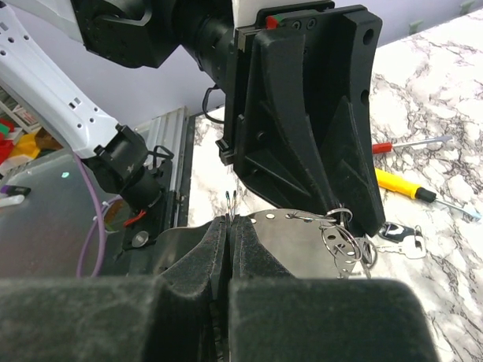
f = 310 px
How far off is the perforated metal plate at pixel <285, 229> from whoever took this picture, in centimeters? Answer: 16.6 cm
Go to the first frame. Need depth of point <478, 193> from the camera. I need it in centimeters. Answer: 34.4 cm
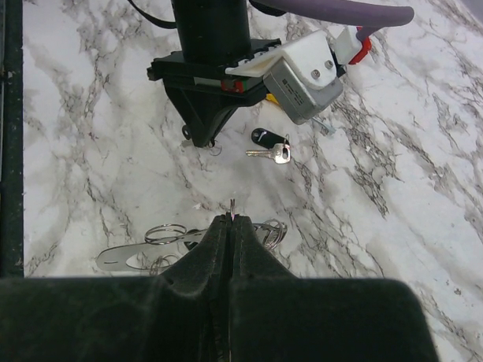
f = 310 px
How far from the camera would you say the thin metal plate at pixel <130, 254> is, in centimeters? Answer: 31.1 cm
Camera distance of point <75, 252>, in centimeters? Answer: 30.8 cm
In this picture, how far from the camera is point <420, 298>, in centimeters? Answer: 31.0 cm
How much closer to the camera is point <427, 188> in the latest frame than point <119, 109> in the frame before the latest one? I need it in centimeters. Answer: 39.1 cm
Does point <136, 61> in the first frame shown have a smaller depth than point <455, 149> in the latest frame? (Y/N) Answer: Y
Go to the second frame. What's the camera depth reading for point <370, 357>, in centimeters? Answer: 2.8 cm
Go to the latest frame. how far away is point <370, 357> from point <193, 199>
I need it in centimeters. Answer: 32.0 cm
